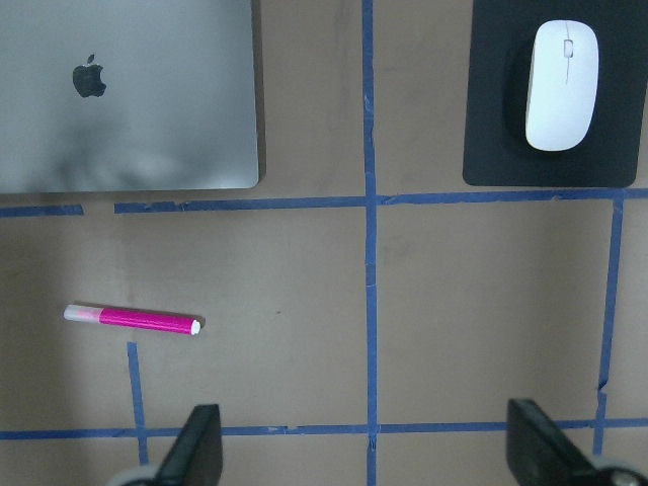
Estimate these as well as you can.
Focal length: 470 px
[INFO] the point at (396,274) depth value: 469 millimeters
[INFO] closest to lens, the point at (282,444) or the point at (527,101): The point at (527,101)
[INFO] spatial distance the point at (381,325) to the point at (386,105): 215 millimeters
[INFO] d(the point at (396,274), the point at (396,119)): 150 millimeters
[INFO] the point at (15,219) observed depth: 464 millimeters
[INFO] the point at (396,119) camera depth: 443 millimeters
